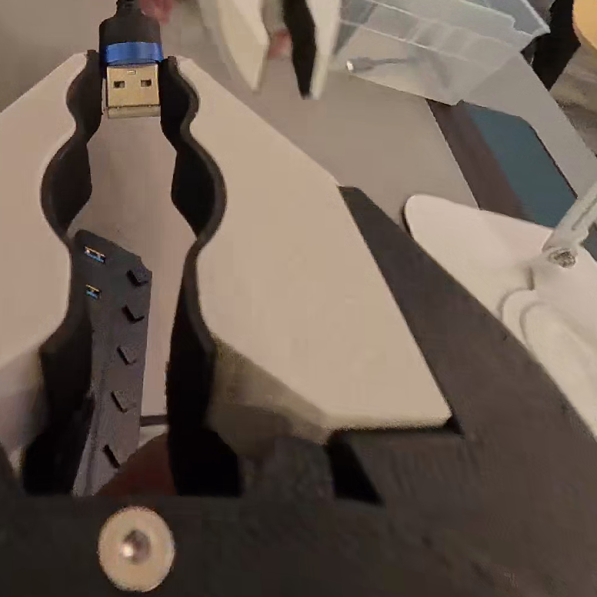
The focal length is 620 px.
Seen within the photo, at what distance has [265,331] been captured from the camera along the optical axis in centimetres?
7.7

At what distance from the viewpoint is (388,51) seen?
53.4cm

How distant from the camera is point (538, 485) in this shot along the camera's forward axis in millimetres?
73

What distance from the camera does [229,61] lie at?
0.827 ft

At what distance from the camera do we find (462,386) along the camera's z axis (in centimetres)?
7.9

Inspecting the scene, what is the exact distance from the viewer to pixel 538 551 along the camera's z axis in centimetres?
6.9

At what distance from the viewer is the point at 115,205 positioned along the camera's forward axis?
1.146 feet

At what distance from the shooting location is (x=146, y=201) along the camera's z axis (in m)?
0.364

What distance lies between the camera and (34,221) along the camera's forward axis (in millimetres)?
81
